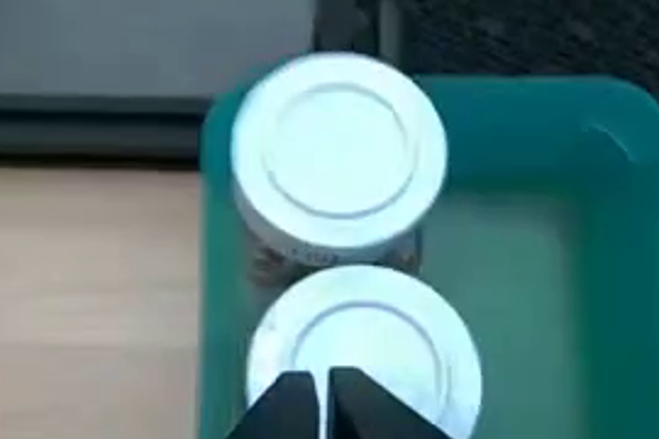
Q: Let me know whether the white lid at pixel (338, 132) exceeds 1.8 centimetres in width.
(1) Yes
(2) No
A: (1) Yes
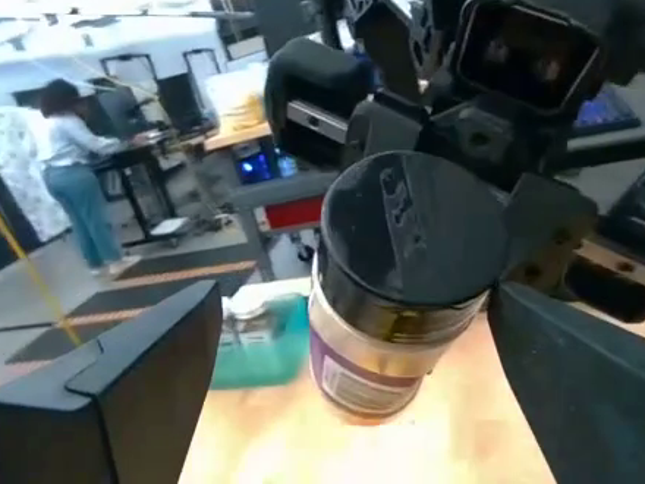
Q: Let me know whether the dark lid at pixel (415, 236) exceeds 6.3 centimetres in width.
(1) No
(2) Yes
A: (1) No
